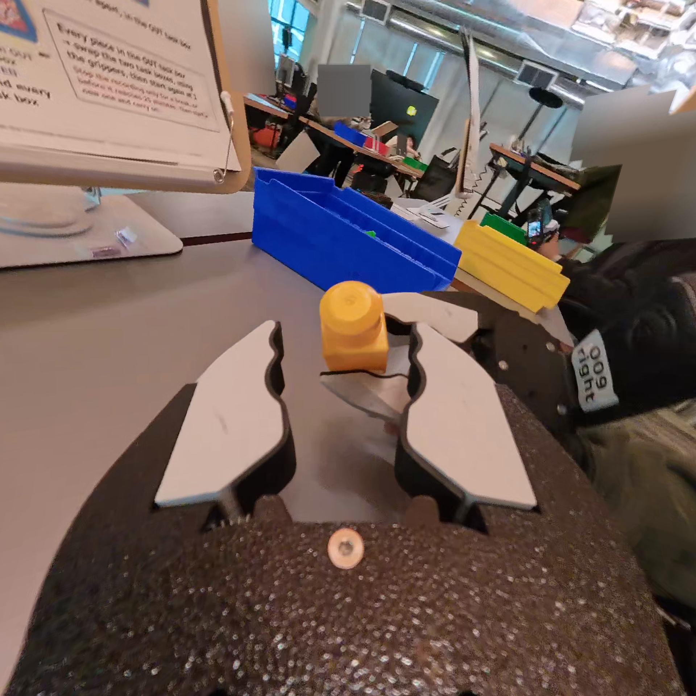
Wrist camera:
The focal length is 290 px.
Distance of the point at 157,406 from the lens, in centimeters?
20.2 cm
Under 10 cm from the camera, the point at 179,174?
No
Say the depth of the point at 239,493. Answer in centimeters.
6.3 cm
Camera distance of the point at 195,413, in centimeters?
7.9 cm
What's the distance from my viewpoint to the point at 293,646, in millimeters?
39 mm
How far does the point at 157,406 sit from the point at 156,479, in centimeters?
16.6 cm
